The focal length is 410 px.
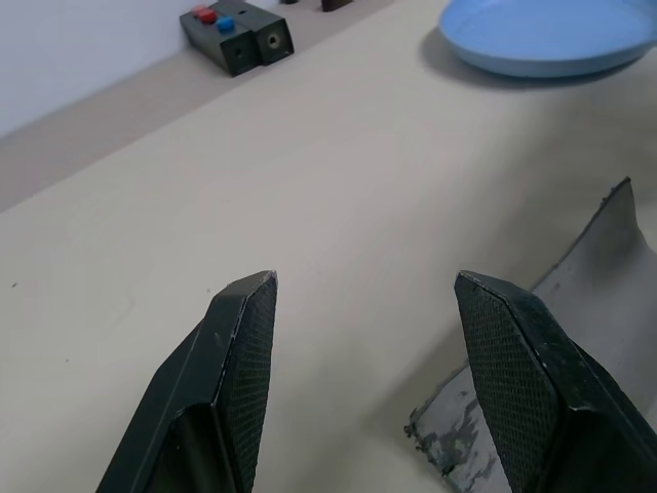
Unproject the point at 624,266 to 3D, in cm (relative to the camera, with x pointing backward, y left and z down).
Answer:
(-17.5, -12.8, 0.8)

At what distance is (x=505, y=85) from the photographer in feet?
1.037

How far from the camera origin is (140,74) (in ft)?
1.644

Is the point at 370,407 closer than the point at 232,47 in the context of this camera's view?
Yes

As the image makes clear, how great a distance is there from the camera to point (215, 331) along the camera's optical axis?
70mm

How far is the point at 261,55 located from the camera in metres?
0.444

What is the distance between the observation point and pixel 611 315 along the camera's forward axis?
165mm

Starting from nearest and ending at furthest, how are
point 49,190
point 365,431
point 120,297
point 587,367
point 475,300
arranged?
point 587,367
point 475,300
point 365,431
point 120,297
point 49,190

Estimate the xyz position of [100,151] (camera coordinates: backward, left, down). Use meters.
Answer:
(-0.379, 0.216, -0.090)

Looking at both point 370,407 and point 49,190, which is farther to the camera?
point 49,190

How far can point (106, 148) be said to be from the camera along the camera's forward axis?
380 mm

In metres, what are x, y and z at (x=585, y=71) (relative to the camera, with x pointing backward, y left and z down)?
(-0.298, -0.189, -0.130)

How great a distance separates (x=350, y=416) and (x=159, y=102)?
0.398 metres

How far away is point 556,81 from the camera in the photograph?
311mm

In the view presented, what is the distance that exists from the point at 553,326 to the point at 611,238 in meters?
0.132

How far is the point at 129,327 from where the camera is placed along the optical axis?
0.213m

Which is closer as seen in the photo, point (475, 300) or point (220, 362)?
point (220, 362)

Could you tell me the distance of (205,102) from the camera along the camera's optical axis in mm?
404

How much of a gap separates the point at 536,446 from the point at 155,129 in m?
0.403

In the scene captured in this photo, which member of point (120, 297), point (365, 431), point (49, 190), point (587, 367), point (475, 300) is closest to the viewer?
point (587, 367)

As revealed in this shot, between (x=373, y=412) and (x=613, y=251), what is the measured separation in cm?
12.4

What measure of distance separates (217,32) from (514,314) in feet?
1.577
